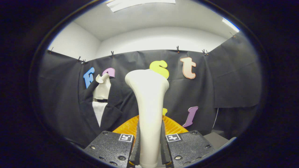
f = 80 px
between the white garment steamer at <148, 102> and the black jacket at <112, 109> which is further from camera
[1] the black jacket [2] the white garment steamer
1
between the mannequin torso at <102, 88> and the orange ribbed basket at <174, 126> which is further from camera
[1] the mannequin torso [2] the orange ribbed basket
1
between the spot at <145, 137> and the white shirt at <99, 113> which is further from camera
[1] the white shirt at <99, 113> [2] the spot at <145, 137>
1
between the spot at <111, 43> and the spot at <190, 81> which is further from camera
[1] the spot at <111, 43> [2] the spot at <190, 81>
1
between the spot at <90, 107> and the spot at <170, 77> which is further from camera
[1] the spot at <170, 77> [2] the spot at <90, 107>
1
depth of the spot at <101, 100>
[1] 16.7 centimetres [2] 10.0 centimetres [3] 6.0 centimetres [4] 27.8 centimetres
4
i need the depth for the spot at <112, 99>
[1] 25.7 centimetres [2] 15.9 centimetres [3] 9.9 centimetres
1
